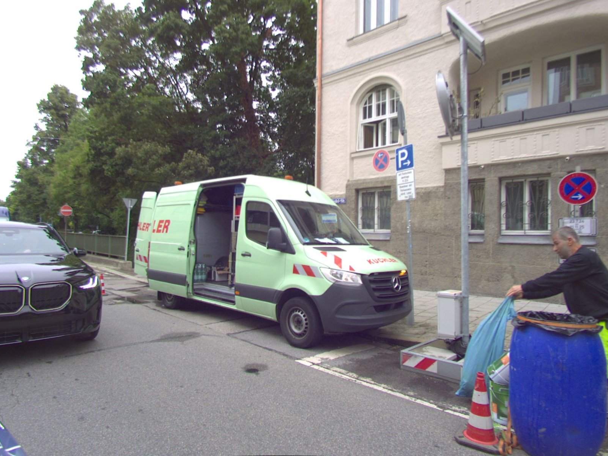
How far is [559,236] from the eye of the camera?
8.31 metres

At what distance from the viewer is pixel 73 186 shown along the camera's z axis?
2810 cm

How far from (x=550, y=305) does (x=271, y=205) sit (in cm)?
635

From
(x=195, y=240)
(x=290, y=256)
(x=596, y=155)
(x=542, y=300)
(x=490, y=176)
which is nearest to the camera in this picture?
(x=290, y=256)

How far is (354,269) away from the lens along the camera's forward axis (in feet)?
16.2

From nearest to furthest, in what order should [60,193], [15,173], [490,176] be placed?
[490,176] < [60,193] < [15,173]

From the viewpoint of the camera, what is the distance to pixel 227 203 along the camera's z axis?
8.13m

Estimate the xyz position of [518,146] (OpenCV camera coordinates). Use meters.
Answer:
(4.77, -1.78, 8.77)

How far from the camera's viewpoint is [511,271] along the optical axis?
29.2 ft

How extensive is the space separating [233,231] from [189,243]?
3.21 ft

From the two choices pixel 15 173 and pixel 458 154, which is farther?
pixel 15 173

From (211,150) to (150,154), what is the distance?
11.4 ft

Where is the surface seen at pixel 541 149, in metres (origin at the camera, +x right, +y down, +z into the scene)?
(5.10, -1.65, 8.48)

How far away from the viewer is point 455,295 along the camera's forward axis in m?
9.45

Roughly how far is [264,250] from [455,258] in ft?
19.3

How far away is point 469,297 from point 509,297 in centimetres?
81

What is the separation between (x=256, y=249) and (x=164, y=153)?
50.6 feet

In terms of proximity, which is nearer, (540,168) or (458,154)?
(540,168)

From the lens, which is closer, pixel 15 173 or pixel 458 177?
pixel 458 177

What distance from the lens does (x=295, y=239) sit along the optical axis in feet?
17.6

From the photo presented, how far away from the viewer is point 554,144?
832cm

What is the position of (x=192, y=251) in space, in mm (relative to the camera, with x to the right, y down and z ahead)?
(-2154, 449, 7195)

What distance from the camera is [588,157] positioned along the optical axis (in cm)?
800
